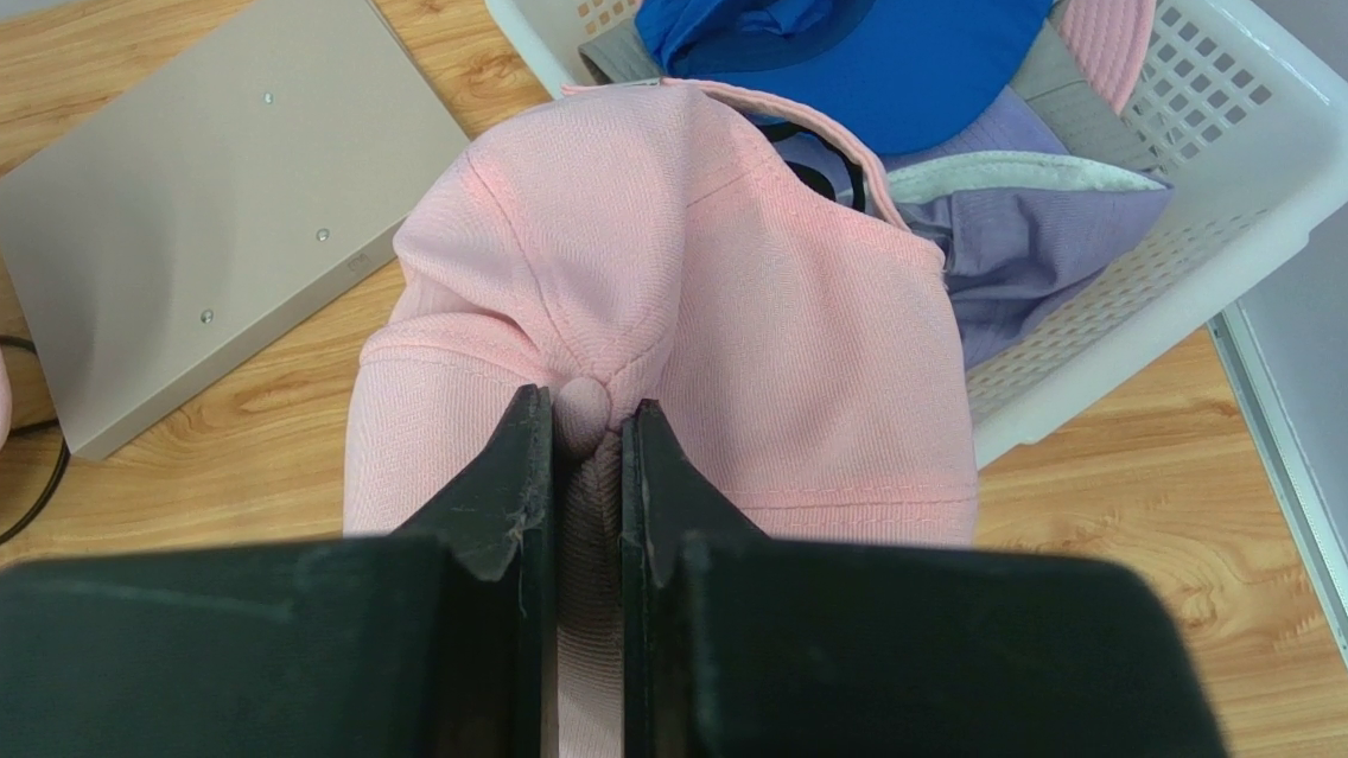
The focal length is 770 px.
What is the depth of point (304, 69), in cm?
52.5
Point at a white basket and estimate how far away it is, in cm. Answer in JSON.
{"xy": [1250, 119], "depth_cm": 34.4}
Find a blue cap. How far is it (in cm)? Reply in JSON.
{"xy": [864, 8], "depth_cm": 40.4}
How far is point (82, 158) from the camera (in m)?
0.54
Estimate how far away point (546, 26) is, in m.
0.42
